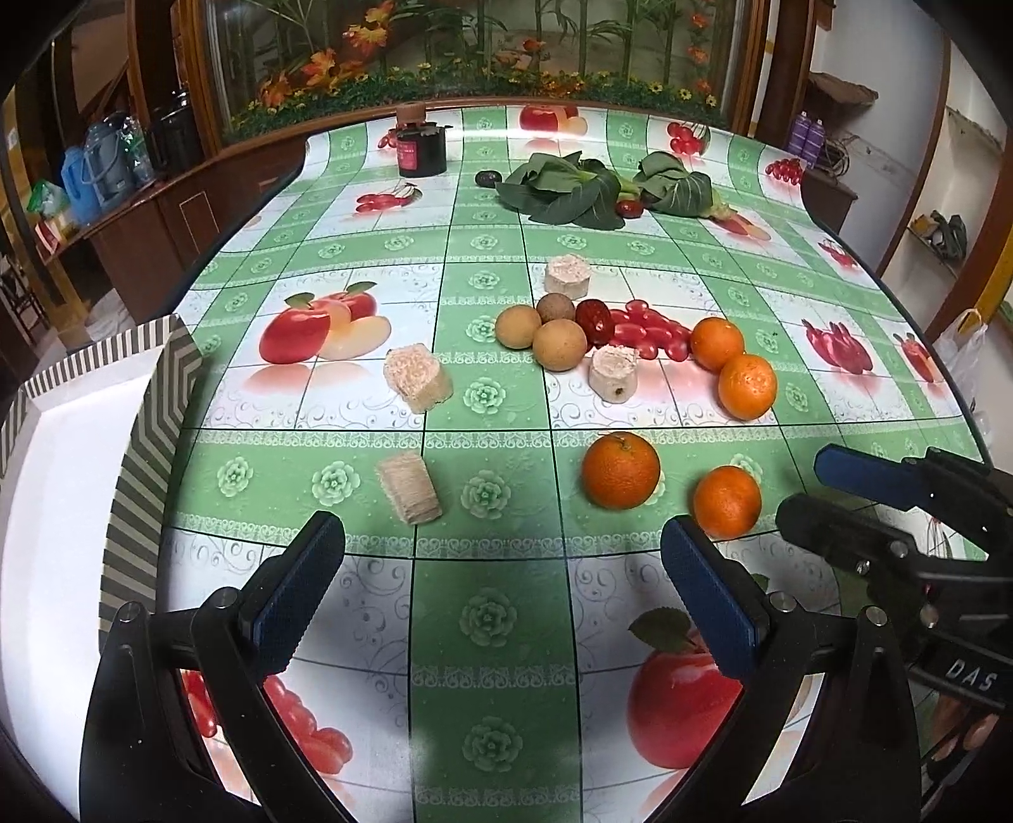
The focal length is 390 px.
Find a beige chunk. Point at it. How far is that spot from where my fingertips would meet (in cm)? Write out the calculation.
Where the fingertips would meet: pixel (501, 515), depth ≈ 13.1 cm
Beige chunk: pixel (413, 373), depth ≈ 17.4 cm
Forward = object depth - fingertip depth = 17.4 - 13.1 = 4.3 cm
Right of the fingertips ≈ -4.0 cm
Down from the fingertips ≈ -5.4 cm
Total distance = sqrt(forward^2 + right^2 + down^2) = sqrt(4.3^2 + (-4.0)^2 + (-5.4)^2) = 8.0 cm
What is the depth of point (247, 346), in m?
0.21
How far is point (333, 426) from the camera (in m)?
0.18
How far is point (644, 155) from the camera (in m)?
0.43
